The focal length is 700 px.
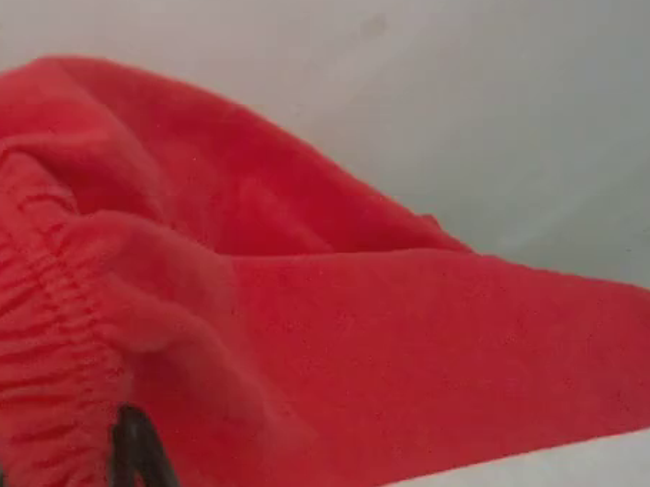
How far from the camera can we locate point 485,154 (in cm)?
38.8

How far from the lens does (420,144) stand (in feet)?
1.192

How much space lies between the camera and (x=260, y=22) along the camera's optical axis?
10.60 inches

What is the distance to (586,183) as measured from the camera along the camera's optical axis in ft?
1.455

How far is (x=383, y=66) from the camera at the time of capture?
312 mm

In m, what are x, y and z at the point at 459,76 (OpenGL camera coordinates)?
(0.052, 0.067, -0.333)

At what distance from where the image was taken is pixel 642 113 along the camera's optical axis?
15.91 inches

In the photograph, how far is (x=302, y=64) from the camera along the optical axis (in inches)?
11.58

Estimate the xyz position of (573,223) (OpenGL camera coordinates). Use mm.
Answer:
(141, 8, -473)

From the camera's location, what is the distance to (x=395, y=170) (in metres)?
0.373

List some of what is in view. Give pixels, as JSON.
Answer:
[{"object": "garment", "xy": [376, 330]}]
